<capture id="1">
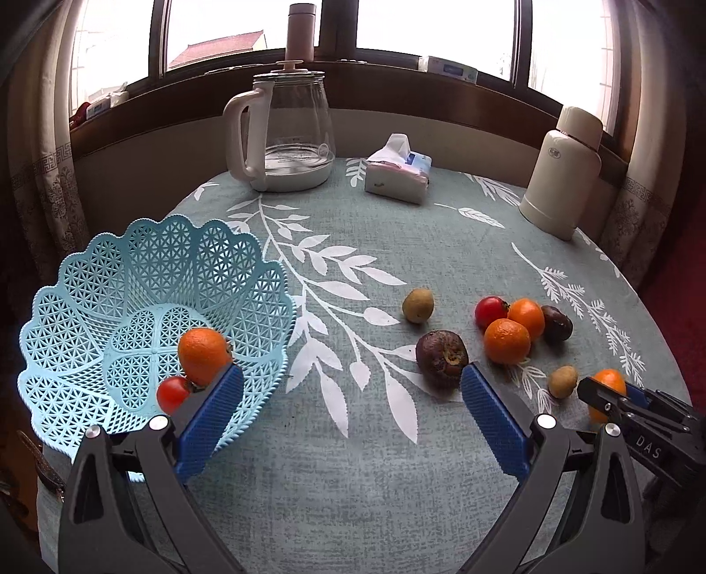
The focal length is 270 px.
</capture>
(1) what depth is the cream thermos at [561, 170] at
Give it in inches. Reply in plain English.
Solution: About 12.7 inches.
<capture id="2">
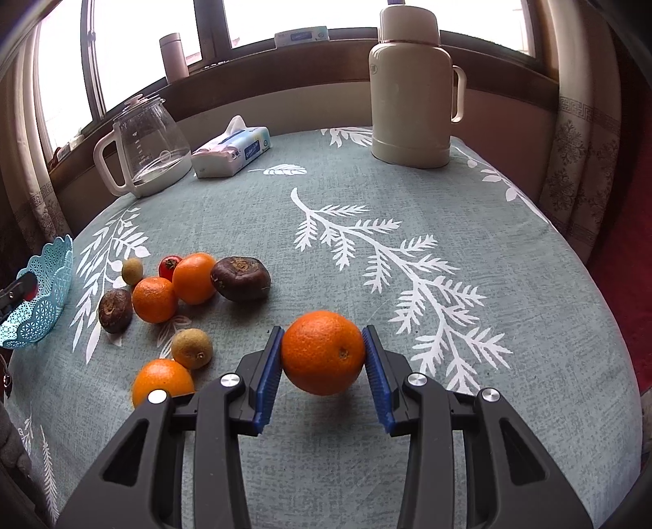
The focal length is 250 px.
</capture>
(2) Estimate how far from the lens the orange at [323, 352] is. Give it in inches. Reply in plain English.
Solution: I'd estimate 3.8 inches.
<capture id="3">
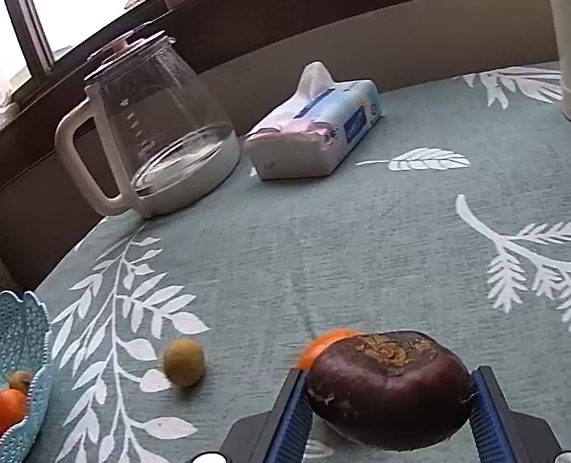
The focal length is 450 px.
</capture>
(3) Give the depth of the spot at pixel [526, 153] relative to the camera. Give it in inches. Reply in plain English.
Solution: Looks like 11.7 inches.
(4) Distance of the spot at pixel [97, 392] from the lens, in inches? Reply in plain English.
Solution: I'd estimate 11.4 inches.
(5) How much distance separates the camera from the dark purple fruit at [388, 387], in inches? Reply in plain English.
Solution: I'd say 3.9 inches.
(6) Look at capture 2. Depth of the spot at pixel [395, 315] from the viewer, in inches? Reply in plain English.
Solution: About 6.2 inches from the camera.
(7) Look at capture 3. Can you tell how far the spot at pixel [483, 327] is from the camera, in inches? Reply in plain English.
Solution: Around 7.8 inches.
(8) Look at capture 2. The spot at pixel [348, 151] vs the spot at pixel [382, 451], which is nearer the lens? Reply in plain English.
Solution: Closer: the spot at pixel [382, 451]
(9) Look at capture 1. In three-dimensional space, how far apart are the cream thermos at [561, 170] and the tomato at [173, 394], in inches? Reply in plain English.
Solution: 22.2 inches or so.
